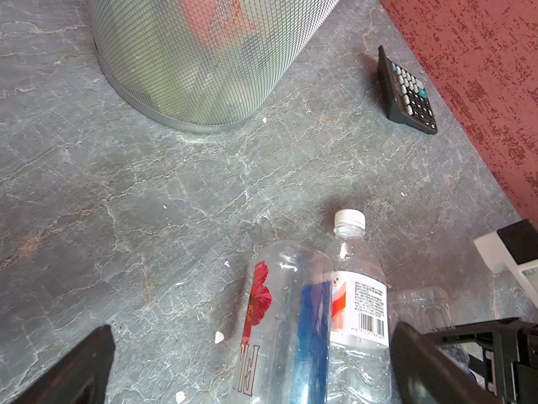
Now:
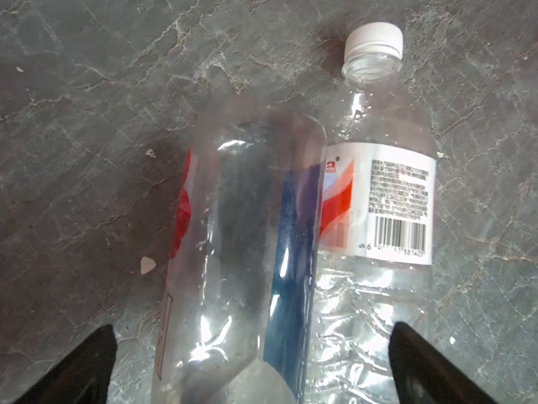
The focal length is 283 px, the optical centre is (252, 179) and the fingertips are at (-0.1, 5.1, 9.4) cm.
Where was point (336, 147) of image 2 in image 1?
[336, 273]
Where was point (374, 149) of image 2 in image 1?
[356, 276]
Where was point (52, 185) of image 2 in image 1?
[172, 276]
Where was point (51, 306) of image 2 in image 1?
[160, 358]
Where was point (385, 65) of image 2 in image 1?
[357, 231]
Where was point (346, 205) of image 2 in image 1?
[343, 305]
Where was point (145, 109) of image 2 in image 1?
[226, 237]
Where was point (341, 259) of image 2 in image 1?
[341, 336]
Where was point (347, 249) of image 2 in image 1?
[345, 330]
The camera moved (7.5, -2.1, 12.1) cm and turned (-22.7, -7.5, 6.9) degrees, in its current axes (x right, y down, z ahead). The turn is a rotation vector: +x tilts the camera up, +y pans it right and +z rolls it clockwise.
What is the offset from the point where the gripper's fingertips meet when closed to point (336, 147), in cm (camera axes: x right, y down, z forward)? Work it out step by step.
Same point in image 1: (336, 273)
Lens distortion: small
Without the rotation = (336, 273) rotated by (22.7, 7.5, -6.9) degrees = (378, 146)
Parallax in x = 378 − 336 = 42 px
Pixels from centre = 378 − 252 = 126 px
Depth = (focal length × move right − pixels from centre × move ahead) / parallax = (283 × 7.5 − 126 × 12.1) / 42 = (2122.5 − 1524.6) / 42 = 597.9 / 42 = 14.2 cm
Right of the camera = (x − centre x) × depth / focal length = (336 − 252) × 14.2 / 283 = 4.2 cm
Down from the camera = (y − centre y) × depth / focal length = (147 − 179) × 14.2 / 283 = -1.6 cm
From the fingertips = (right, down, depth) − fingertips = (4.2, -1.6, 14.2) − (-0.1, 5.1, 9.4) = (4.3, -6.7, 4.8) cm
Between the fingers? no
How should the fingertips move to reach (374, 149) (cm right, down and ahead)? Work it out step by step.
Same point in image 1: (356, 276)
Lens distortion: small
Without the rotation = (356, 276) rotated by (22.7, 7.5, -6.9) degrees = (399, 147)
Parallax in x = 399 − 374 = 25 px
Pixels from centre = 399 − 252 = 147 px
Depth = (focal length × move right − pixels from centre × move ahead) / parallax = (283 × 7.5 − 147 × 12.1) / 25 = (2122.5 − 1778.7) / 25 = 343.8 / 25 = 13.8 cm
Right of the camera = (x − centre x) × depth / focal length = (374 − 252) × 13.8 / 283 = 5.9 cm
Down from the camera = (y − centre y) × depth / focal length = (149 − 179) × 13.8 / 283 = -1.5 cm
From the fingertips = (right, down, depth) − fingertips = (5.9, -1.5, 13.8) − (-0.1, 5.1, 9.4) = (6.0, -6.6, 4.4) cm
Between the fingers? no
